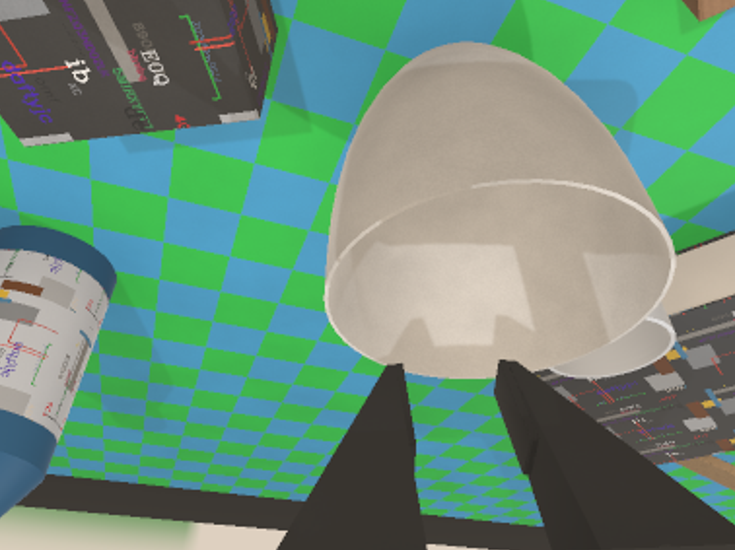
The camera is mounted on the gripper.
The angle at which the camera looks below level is 37°.
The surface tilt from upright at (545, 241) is 10°.
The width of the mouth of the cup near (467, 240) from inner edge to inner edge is 88 mm.
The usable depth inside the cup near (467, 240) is 78 mm.
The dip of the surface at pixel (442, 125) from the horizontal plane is 87°.
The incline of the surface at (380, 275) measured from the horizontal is 83°.
